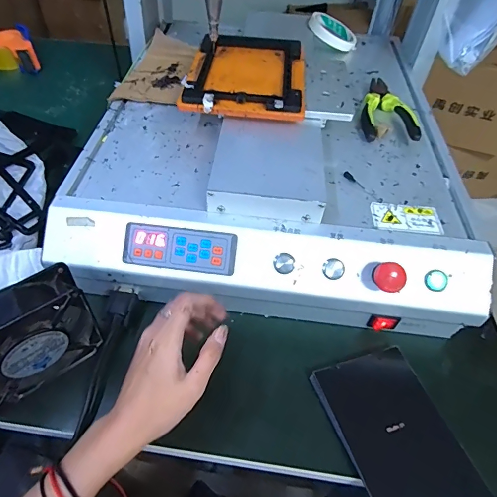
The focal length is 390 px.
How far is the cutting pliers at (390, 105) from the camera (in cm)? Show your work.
Edges: (372, 78), (372, 141)
Actual size across the view ≈ 8.9 cm
Size in the image = 141 − 78 = 63 px
Depth = focal length × actual size / size in the image = 390 × 8.9 / 63 = 55.1 cm
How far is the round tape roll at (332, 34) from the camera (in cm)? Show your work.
Edges: (309, 17), (355, 46)
Actual size across the view ≈ 9.8 cm
Size in the image = √((355 − 309)² + (46 − 17)²) = 54 px
Depth = focal length × actual size / size in the image = 390 × 9.8 / 54 = 70.8 cm
